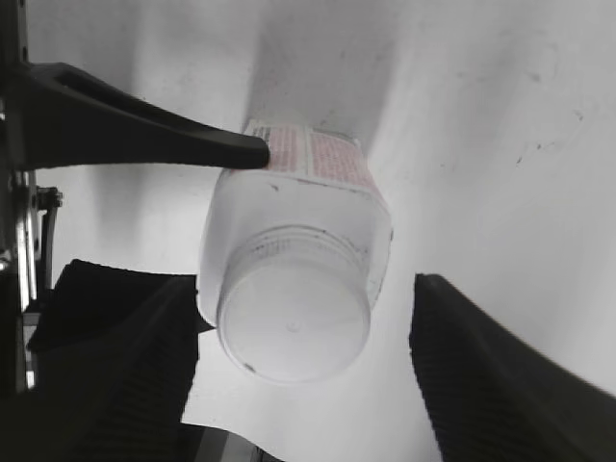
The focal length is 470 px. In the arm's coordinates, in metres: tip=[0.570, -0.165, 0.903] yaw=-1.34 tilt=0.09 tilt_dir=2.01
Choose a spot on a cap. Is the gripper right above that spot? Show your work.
Cap: pixel (295, 326)
Going straight down, the gripper lands at: (305, 312)
Error right in the picture ≈ -0.002 m
Error up in the picture ≈ -0.001 m
Picture right, in the arm's axes = (cos(yaw), sin(yaw)) = (cos(-1.34), sin(-1.34)) = (0.229, -0.973)
Picture up, in the arm's axes = (-sin(yaw), cos(yaw)) = (0.973, 0.229)
Move = error right · picture right + error up · picture up = -0.002 · (0.229, -0.973) + (-0.001) · (0.973, 0.229) = (-0.001, 0.002) m
Target = tip + move = (0.570, -0.165) + (-0.001, 0.002) = (0.569, -0.163) m
Length of the move = √((-0.001)² + 0.002²) = 0.002 m
Lined up (within 0.02 m)? 0.002 < 0.02, so yes
